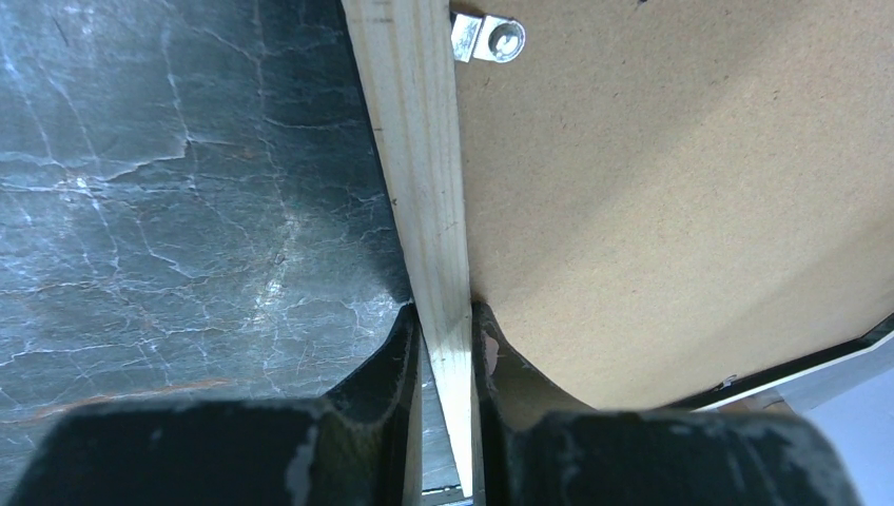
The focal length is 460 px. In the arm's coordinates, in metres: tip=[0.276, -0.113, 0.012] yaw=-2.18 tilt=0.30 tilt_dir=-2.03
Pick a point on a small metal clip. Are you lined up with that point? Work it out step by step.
Small metal clip: pixel (488, 37)
Spot straight below the gripper: (442, 295)
Offset right in the image ≈ 0.011 m
Offset up in the image ≈ 0.084 m
Image right, in the arm's axes = (cos(yaw), sin(yaw)) = (cos(-2.18), sin(-2.18)) = (-0.572, -0.820)
Image up, in the arm's axes = (-sin(yaw), cos(yaw)) = (0.820, -0.572)
Move = offset right × image right + offset up × image up = 0.011 × (-0.572, -0.820) + 0.084 × (0.820, -0.572) = (0.063, -0.057) m
Goal = tip + move = (0.276, -0.113) + (0.063, -0.057) = (0.339, -0.170) m
Distance to move = √(0.063² + (-0.057)²) = 0.085 m
Lined up (within 0.02 m)? 0.085 ≥ 0.02, so no
